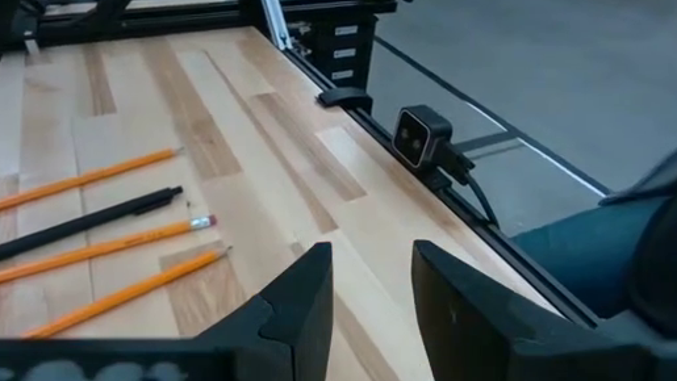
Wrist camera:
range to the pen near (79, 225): 12.3 in
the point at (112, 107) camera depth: 18.0 in
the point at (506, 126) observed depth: 83.5 in
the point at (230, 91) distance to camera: 19.9 in
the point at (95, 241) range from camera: 12.3 in
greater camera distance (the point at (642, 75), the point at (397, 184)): the point at (642, 75)
